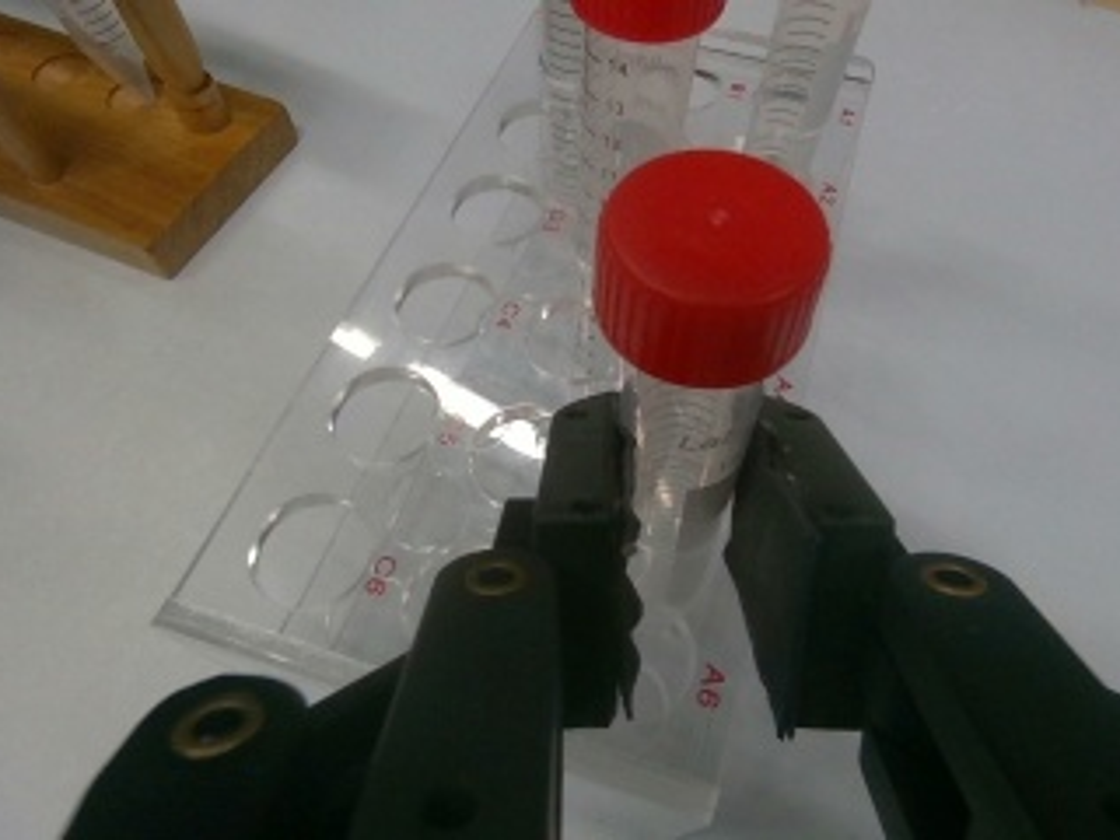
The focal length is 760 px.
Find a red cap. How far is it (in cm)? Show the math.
Location: (715, 236)
Edge pixels: (712, 152), (712, 386)
Apparent size = 386 − 152 = 234 px
Real size ≈ 1.8 cm
Distance from the camera = focal length × real size ÷ apparent size = 760 × 1.8 ÷ 234 = 5.8 cm
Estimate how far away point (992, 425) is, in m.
0.205
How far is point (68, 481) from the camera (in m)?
0.191
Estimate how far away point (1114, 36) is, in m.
0.292
